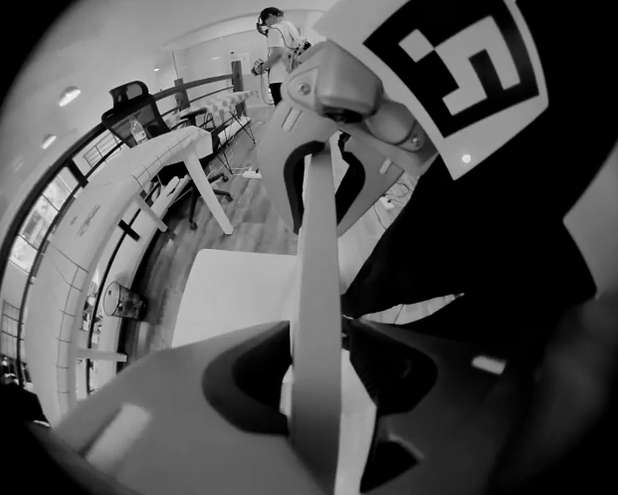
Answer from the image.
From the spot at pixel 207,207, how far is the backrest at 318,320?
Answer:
That's roughly 1478mm.
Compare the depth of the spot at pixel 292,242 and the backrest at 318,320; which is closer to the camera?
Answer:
It's the backrest at 318,320.
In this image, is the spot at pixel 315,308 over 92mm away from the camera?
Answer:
Nope.
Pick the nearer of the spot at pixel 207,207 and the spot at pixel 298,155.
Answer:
Closer: the spot at pixel 298,155
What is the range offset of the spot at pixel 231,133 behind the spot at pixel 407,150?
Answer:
My estimate is 1781mm.
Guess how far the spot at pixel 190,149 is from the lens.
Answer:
508mm, roughly.
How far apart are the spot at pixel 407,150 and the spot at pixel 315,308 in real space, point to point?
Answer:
Approximately 104mm.
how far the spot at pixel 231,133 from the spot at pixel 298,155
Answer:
2713mm or so.
